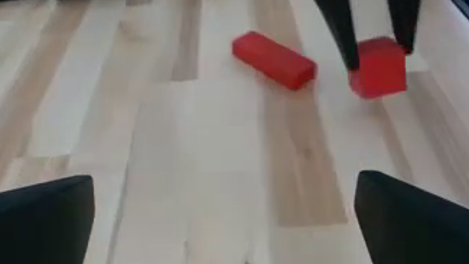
### What forward advance puts the fingertips level with the cube?
~0.197 metres

### how much do we shift the wrist sideways to center the fingers on the cube
Right 0.119 metres

